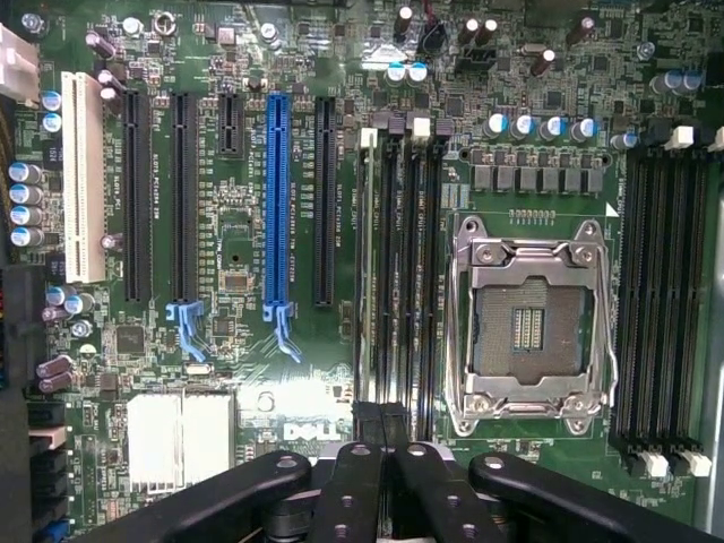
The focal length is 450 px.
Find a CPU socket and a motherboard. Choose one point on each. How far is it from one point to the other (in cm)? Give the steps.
CPU socket: at (528, 344), depth ≈ 20.8 cm
Motherboard: at (283, 214), depth ≈ 19.7 cm
Offset in the image plane ≈ 12.8 cm
Depth offset = 20.8 - 19.7 = 1.1 cm
Total distance = sqrt(offset in the image plane^2 + depth offset^2) = sqrt(12.8^2 + 1.1^2) = 12.8 cm
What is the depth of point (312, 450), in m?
0.21
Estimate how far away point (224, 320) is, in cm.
20.4
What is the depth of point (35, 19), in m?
0.19
